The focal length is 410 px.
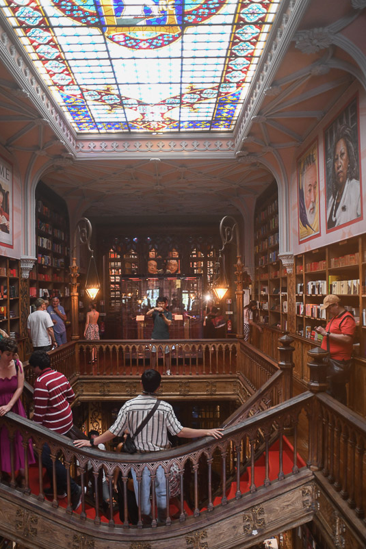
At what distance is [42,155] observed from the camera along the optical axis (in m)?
8.60

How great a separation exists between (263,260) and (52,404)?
9.30 m

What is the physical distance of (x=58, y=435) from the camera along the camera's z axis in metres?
3.15

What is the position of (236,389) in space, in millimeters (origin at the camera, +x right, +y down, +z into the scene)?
(1026, 2214, 7758)

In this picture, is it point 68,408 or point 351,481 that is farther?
point 68,408

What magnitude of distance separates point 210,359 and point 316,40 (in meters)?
5.24

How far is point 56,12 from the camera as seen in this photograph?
17.0 feet

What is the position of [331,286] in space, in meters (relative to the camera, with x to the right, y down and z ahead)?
(2.39, 0.20, 6.67)

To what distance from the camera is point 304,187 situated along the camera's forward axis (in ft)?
26.3

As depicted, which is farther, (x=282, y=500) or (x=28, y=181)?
(x=28, y=181)

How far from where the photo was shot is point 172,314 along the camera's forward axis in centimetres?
1023

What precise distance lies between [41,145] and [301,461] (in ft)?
24.3

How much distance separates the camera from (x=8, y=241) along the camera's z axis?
7967 mm

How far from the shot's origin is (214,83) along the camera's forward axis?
7191 mm

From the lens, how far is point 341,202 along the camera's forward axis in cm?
620

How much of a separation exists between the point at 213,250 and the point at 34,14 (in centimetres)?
1109

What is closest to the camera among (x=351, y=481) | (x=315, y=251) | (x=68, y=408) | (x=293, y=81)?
(x=351, y=481)

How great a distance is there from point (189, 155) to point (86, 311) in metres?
6.85

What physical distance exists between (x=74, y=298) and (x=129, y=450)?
562cm

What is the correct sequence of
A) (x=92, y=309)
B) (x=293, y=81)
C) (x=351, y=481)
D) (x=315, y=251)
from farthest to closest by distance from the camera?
1. (x=92, y=309)
2. (x=315, y=251)
3. (x=293, y=81)
4. (x=351, y=481)

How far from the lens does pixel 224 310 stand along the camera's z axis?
1560 cm

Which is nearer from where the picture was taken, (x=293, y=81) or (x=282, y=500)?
(x=282, y=500)

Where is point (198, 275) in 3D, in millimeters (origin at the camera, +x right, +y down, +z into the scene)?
(475, 48, 13075)
